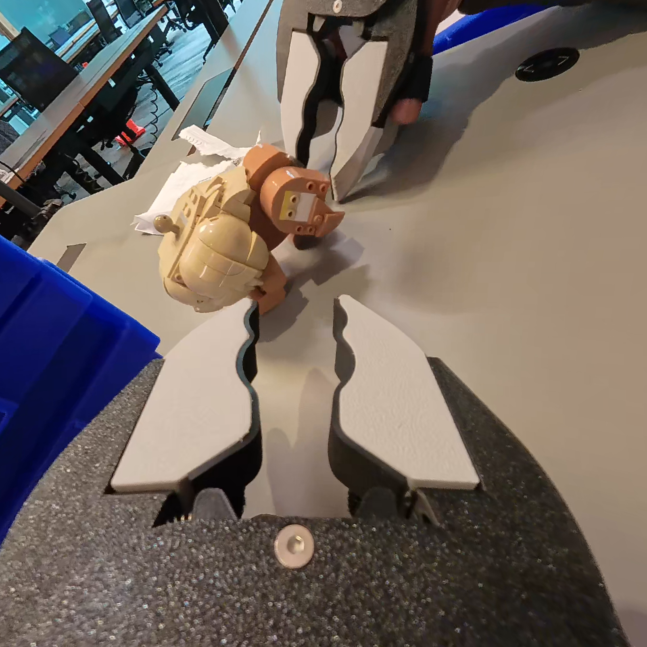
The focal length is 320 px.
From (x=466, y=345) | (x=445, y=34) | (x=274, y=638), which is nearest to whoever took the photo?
(x=274, y=638)

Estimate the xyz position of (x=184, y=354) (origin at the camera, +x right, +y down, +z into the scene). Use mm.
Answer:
(-41, 9, 91)

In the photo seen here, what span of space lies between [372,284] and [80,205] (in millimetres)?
549

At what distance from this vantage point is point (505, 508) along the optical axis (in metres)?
0.06

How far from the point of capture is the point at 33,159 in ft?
4.50

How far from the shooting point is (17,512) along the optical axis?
0.481 ft

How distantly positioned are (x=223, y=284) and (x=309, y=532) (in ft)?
0.47

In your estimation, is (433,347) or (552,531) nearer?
(552,531)

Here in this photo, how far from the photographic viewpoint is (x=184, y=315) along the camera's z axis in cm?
25.5

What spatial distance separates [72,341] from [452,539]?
19.8cm

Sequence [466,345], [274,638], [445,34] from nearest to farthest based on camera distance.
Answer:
[274,638]
[466,345]
[445,34]

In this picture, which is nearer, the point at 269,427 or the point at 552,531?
the point at 552,531

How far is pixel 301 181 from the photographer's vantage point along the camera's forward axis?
171mm

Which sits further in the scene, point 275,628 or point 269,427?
point 269,427

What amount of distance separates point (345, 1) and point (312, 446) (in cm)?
24.4

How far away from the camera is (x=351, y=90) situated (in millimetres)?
204

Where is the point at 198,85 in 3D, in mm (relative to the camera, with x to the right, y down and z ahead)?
(-334, -626, 836)

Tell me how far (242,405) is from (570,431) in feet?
0.41

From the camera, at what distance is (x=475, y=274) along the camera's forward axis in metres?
0.18

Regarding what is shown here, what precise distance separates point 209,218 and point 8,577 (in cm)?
15.4

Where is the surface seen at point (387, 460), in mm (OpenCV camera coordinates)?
(13, 28, 67)

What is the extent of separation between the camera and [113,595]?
0.04 m

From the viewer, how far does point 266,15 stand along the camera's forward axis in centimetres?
90.2
